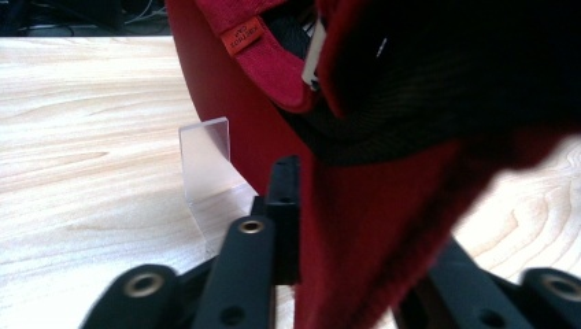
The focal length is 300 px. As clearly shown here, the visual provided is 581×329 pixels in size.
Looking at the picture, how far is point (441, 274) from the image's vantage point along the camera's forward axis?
0.056 meters

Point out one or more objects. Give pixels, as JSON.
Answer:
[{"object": "small clear plastic stand", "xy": [206, 165]}]

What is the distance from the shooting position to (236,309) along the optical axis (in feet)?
0.165
